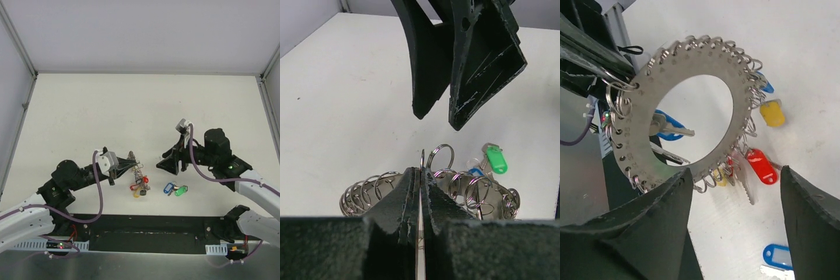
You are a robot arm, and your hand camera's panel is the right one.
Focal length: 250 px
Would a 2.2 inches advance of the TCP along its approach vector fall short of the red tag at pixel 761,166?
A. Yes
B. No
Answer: A
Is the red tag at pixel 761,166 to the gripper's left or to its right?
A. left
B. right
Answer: B
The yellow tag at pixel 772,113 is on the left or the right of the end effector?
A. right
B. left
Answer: A
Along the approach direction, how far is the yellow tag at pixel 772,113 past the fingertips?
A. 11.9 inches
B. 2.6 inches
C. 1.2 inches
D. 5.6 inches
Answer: D
